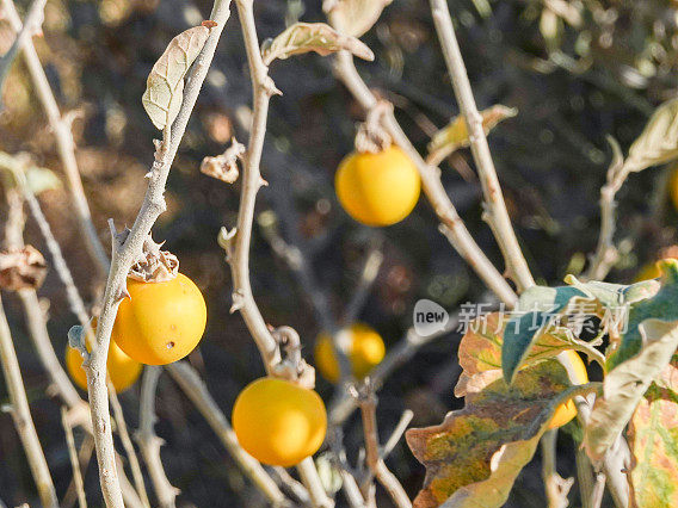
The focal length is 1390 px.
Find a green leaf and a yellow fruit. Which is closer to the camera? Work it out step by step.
Green leaf: pixel (478, 463), depth ≈ 32.3 cm
Yellow fruit: pixel (279, 421), depth ≈ 39.9 cm
Depths: 32.3 < 39.9
Closer to the camera: green leaf
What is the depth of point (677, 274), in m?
0.293
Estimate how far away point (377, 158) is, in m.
0.512
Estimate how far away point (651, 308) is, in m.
0.290
